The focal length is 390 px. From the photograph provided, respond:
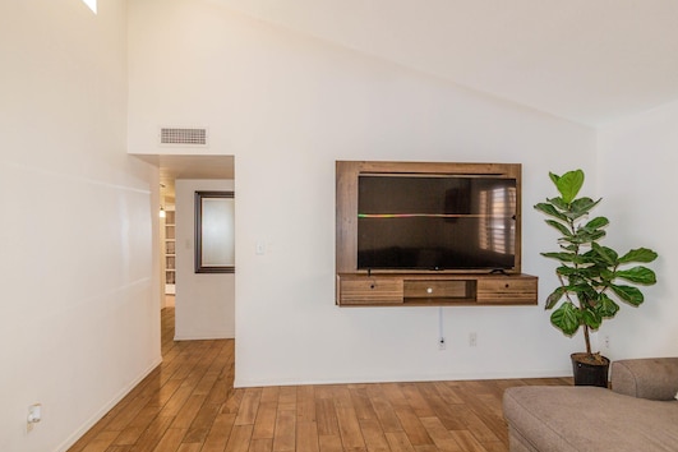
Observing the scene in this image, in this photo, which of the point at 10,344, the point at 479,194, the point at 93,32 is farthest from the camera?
the point at 479,194

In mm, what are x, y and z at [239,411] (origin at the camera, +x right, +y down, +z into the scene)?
(-747, 1396, 2843)

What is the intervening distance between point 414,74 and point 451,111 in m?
0.46

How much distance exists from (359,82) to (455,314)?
7.36ft

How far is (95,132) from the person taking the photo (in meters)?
2.74

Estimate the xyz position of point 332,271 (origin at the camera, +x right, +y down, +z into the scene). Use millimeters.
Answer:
(-56, 404, 3411)

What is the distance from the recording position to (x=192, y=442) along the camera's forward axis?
2393 millimetres

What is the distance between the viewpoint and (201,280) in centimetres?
491

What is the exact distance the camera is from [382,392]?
3188 mm

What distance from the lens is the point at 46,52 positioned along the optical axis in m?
2.23

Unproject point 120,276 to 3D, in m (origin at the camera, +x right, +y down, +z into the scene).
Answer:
(-1.78, 0.41, 3.11)

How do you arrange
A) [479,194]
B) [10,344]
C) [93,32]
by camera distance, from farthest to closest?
[479,194] → [93,32] → [10,344]

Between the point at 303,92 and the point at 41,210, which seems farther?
the point at 303,92

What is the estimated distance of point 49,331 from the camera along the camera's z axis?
2.19 meters

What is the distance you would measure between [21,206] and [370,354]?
2715 millimetres

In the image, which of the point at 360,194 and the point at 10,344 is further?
the point at 360,194

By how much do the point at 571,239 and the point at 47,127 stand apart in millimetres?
3565

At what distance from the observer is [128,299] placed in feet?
10.6

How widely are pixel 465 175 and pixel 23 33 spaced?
306 centimetres

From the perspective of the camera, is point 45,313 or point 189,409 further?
point 189,409

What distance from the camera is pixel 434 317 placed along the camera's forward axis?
137 inches

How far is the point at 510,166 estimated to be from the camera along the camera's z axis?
3.38 meters

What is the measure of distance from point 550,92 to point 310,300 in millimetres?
2616
